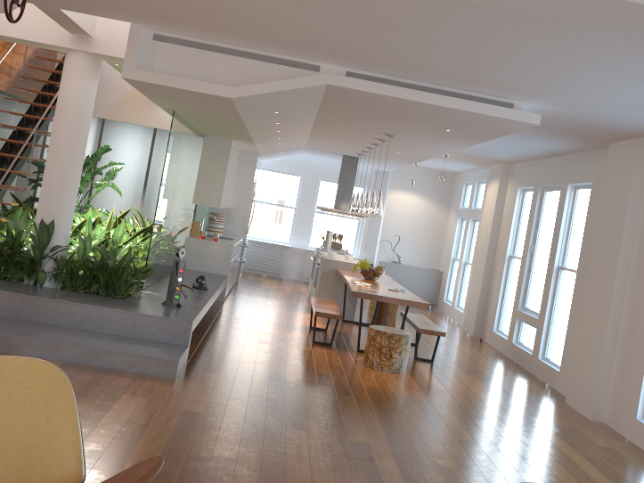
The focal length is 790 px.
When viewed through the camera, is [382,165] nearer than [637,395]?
No

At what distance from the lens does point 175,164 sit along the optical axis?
8934 millimetres

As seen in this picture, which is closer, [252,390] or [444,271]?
[252,390]

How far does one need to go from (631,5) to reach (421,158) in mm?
8229

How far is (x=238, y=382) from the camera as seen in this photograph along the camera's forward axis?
6.57 meters

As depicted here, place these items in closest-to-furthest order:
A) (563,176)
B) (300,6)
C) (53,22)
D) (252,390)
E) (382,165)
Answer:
(300,6) → (252,390) → (53,22) → (563,176) → (382,165)

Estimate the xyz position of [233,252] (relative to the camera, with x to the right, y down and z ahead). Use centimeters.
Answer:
(-126, 16, 1147)

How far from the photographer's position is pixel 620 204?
24.5ft

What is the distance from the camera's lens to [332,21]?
16.4ft

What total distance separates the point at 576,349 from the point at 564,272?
1.47m

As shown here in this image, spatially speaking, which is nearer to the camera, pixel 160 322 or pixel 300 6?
pixel 300 6

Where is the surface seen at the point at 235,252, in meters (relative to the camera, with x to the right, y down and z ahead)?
(-1.29, 0.16, 11.97)

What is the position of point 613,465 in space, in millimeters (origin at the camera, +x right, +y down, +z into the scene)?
(2189, 1683, 5906)

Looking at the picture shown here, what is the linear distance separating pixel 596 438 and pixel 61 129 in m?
5.51

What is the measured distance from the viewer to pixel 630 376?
700cm

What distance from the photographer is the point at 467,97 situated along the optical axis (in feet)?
21.7

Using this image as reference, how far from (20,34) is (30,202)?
3481mm

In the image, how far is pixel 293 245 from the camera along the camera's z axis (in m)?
16.4

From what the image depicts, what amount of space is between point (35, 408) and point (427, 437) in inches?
134

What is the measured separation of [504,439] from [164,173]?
14.3 ft

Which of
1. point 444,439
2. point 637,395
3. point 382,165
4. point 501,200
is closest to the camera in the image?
point 444,439

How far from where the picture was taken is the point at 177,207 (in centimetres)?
981

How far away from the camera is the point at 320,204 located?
16482 mm
